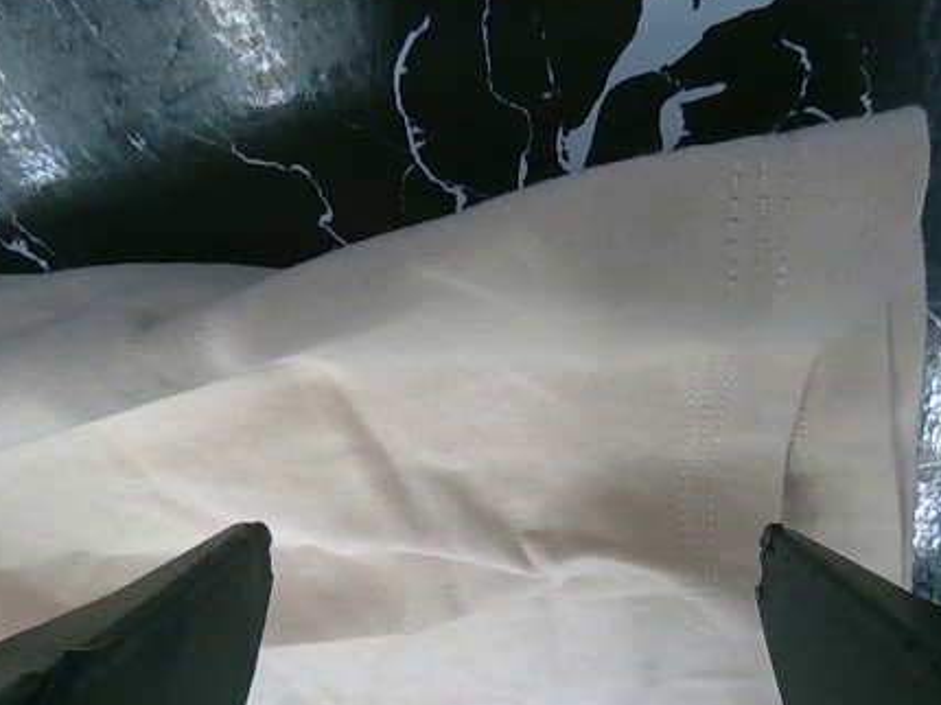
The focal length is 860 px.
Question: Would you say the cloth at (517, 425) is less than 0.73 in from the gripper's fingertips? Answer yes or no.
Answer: no

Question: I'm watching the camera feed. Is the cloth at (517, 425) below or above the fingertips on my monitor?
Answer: above

